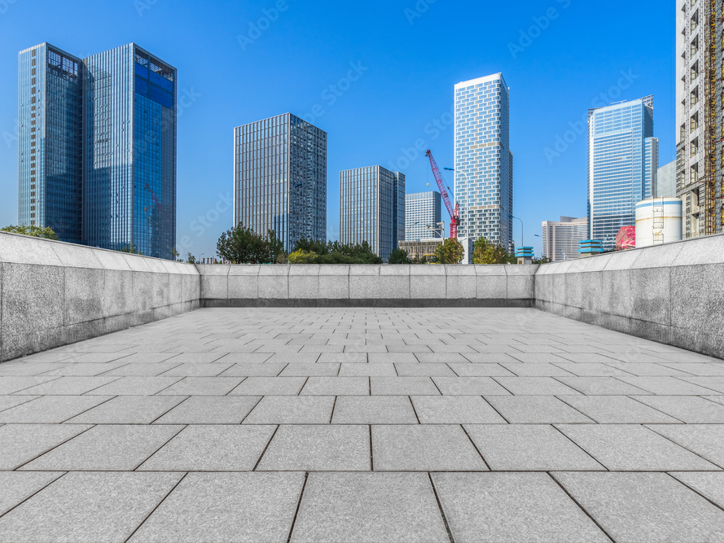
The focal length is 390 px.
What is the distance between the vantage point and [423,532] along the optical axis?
194cm

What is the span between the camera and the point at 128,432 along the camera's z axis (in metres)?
3.21

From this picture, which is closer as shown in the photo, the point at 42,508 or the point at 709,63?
the point at 42,508

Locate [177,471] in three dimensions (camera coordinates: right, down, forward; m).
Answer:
(-1.22, 1.32, 2.57)

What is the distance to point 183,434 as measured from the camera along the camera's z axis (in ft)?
10.3

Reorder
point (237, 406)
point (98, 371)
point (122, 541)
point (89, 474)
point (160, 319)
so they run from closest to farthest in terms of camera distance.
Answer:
point (122, 541) < point (89, 474) < point (237, 406) < point (98, 371) < point (160, 319)

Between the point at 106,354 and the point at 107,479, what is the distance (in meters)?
4.50

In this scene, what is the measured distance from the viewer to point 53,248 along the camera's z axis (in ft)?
23.2

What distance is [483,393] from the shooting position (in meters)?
4.21

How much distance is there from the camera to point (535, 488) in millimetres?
2328

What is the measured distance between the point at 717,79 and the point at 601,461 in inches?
2315

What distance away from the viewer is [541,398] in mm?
4023

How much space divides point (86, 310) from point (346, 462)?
7.27 metres

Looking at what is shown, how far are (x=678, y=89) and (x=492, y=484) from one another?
227 feet

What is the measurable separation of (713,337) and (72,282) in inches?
427

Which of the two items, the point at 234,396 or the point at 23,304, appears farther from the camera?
the point at 23,304

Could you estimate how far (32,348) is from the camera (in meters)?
6.17

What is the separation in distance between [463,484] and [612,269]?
8565 mm

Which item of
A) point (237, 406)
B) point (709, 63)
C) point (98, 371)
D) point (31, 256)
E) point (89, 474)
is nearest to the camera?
point (89, 474)

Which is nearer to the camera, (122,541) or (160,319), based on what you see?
(122,541)

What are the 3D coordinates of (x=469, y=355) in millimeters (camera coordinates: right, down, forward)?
(1737, 1352, 6206)

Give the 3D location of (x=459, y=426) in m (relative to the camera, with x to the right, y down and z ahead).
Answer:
(0.84, 1.33, 3.29)

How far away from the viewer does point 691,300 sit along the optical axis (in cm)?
632
